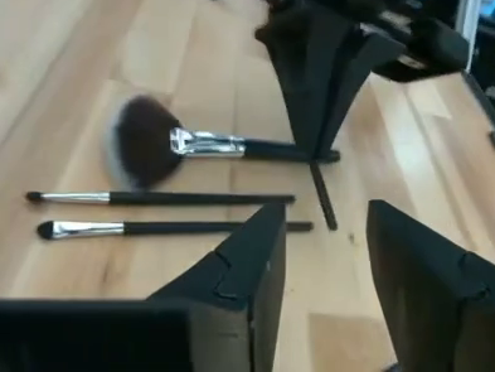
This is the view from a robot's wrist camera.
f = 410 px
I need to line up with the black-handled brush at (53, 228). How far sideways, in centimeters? left: 12.4 centimeters
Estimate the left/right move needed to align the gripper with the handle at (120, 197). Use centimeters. left: 10.1 centimeters
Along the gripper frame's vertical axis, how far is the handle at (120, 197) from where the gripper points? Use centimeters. down: 4.2 centimeters
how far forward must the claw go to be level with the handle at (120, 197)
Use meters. 0.097 meters
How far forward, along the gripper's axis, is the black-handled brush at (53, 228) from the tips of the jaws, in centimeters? 7.1 centimeters
